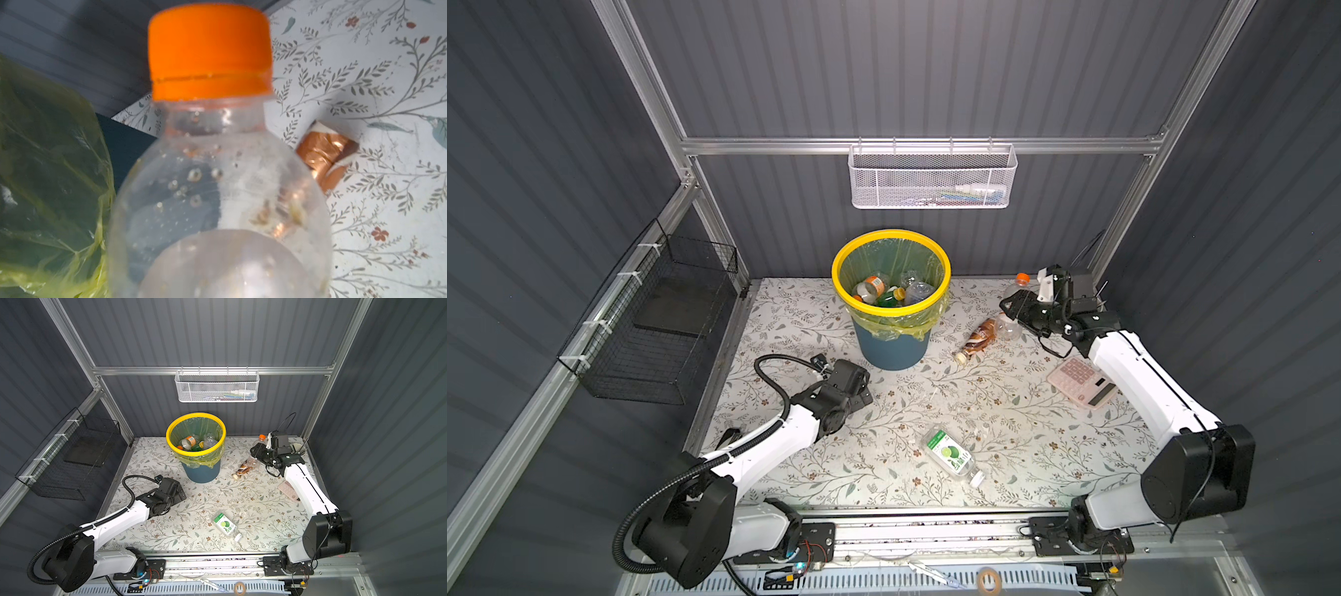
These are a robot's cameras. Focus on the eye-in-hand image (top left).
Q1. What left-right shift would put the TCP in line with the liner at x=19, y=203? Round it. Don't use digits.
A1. Left: fourteen centimetres.

